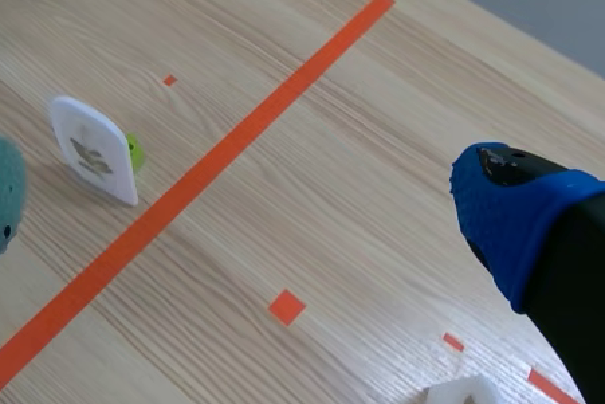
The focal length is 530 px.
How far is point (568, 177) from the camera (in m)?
0.083
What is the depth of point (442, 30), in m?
0.536
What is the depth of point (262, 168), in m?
0.422
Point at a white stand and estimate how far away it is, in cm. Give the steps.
Pixel: (94, 145)
Endpoints: (51, 104), (136, 189)
Span in pixels = √((136 - 51)² + (189 - 104)²) = 120 px
True span ≈ 8.0 cm
Distance from the camera = focal length · true span / span in pixels = 530 · 8.0 / 120 = 35.3 cm
